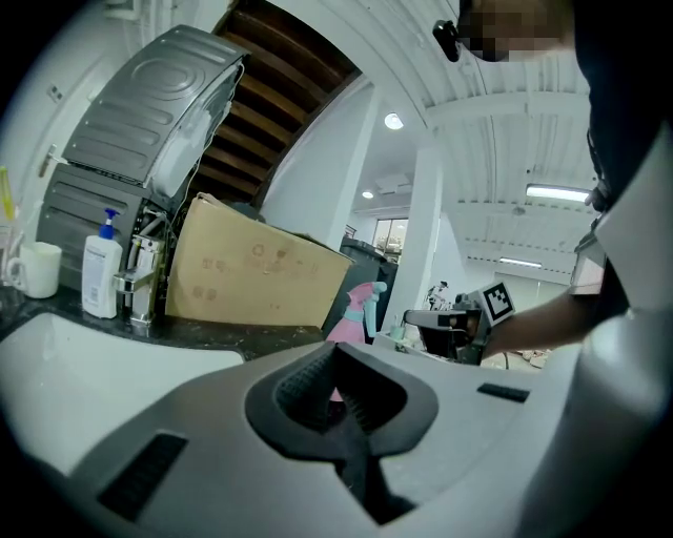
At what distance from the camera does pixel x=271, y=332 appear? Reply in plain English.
Roughly 15.8 inches from the viewpoint.
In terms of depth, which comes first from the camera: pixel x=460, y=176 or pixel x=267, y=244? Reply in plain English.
It's pixel x=267, y=244.
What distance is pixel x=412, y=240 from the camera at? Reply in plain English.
53.1 inches.
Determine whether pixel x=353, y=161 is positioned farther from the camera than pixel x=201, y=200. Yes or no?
yes
